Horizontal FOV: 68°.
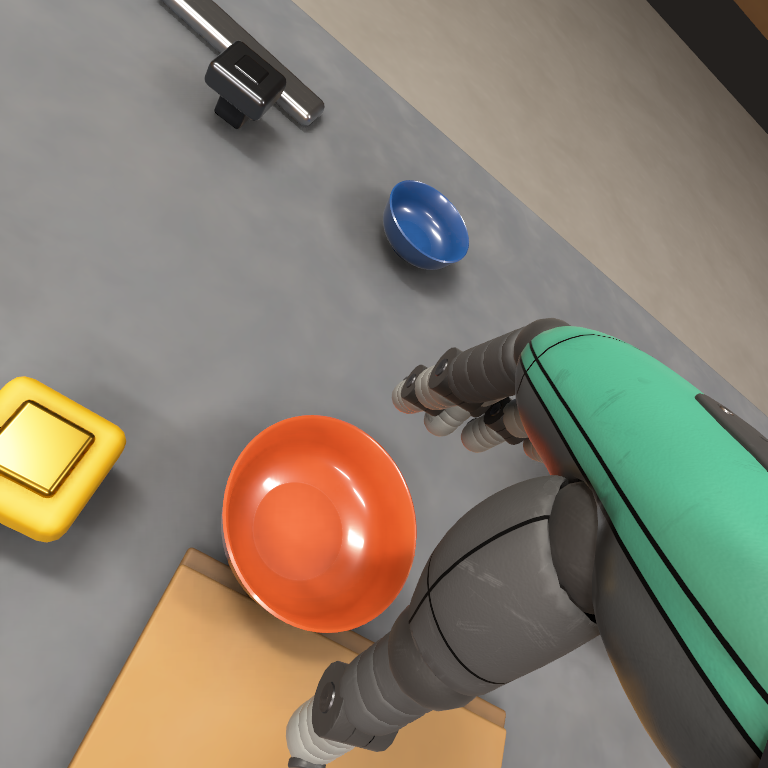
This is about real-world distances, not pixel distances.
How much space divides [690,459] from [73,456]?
0.231 meters

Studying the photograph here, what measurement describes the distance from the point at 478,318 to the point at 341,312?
0.466 ft

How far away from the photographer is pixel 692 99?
14.233 feet

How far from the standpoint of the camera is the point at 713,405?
102 millimetres

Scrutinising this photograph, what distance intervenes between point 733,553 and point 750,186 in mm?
5189

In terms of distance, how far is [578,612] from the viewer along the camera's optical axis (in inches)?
3.62

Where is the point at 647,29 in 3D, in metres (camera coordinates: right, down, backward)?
(2.061, -2.773, -4.443)

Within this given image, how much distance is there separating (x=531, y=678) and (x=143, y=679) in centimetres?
24.9

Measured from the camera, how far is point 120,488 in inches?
11.31

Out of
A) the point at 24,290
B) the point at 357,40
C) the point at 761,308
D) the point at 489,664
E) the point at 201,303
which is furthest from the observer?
the point at 761,308

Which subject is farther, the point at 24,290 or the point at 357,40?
the point at 357,40

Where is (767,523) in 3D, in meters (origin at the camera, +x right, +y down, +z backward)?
(0.050, 0.018, -0.074)

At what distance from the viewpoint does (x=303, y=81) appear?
499 millimetres

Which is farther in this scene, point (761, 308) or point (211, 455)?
point (761, 308)

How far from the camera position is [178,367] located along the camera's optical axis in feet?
1.083

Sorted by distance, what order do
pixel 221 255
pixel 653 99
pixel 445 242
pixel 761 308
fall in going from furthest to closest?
1. pixel 653 99
2. pixel 761 308
3. pixel 445 242
4. pixel 221 255

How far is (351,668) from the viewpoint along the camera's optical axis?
0.135 metres

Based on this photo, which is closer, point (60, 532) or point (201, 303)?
point (60, 532)

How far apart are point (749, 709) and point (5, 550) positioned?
0.284 meters

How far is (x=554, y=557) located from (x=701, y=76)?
5.987 metres

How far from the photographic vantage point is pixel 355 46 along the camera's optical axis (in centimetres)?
209.8

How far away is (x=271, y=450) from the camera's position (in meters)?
0.318

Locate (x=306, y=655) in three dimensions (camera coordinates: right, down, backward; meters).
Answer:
(-0.040, 0.141, -0.294)
